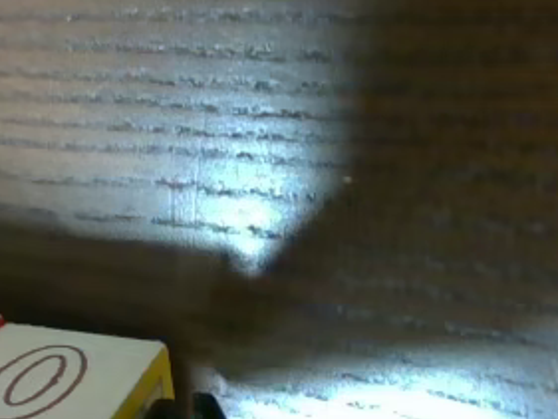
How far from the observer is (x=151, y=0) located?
82mm

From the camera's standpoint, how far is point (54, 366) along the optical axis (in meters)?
0.092

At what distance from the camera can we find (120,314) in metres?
0.103

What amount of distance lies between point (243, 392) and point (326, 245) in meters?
0.030

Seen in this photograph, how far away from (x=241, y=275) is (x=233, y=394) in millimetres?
22

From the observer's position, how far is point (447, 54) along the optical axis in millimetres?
76

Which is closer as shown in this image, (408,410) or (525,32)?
(525,32)

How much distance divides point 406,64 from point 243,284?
0.038m

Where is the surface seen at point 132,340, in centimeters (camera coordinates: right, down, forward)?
(-2.3, 2.1, 9.9)

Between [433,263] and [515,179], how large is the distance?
14mm

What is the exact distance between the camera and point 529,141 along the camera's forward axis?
7.8 centimetres

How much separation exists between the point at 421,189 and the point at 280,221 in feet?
0.061

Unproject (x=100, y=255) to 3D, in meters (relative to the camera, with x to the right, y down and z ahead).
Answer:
(-0.028, 0.007, 0.100)

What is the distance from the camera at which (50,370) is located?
0.301 ft

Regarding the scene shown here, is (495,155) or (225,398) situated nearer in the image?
(495,155)

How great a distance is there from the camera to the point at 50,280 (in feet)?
0.344

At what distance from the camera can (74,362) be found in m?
0.093

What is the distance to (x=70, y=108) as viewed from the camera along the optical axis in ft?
0.298

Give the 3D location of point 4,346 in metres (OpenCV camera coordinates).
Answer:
(-0.044, 0.022, 0.097)
